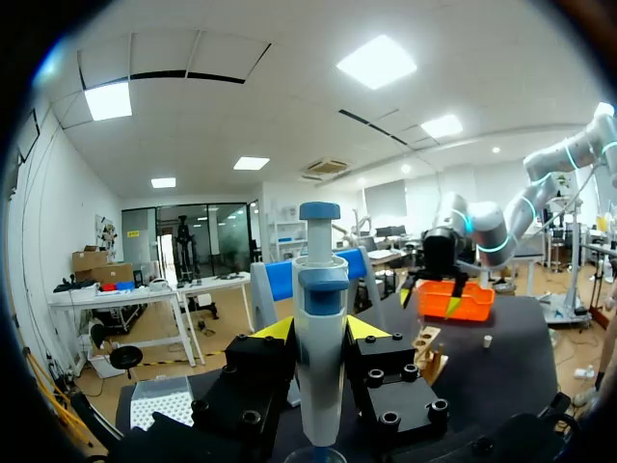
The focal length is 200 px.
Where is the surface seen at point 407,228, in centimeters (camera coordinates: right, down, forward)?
(258.0, -38.5, 556.6)

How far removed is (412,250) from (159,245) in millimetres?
5850

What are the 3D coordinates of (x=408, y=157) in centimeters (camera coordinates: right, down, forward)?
(188.5, -175.8, 375.8)

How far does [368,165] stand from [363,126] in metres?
1.872

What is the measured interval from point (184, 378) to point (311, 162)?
14.165 ft

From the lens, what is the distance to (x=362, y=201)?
22.136 ft

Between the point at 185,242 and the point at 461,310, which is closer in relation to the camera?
the point at 461,310

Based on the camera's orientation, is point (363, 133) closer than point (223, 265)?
Yes

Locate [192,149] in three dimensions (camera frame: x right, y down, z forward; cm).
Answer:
(-205.0, -148.6, 262.6)

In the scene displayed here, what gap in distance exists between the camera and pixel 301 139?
3.012 meters

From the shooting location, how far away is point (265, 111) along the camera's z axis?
209.0 centimetres

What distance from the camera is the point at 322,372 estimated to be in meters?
0.105

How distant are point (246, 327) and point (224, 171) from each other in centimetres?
320.2

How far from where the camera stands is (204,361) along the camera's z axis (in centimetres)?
149.0

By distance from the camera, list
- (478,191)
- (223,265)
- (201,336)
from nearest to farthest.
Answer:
1. (201,336)
2. (478,191)
3. (223,265)

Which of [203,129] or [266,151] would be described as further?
[266,151]

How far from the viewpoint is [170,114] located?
1556mm

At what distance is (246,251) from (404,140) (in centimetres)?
518.6

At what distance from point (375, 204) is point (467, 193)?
2973mm

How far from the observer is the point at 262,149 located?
3.234 meters

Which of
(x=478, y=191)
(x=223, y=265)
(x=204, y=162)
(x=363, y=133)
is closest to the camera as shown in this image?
(x=363, y=133)

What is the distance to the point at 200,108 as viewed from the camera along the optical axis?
1.681m

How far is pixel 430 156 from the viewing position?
3.676 meters
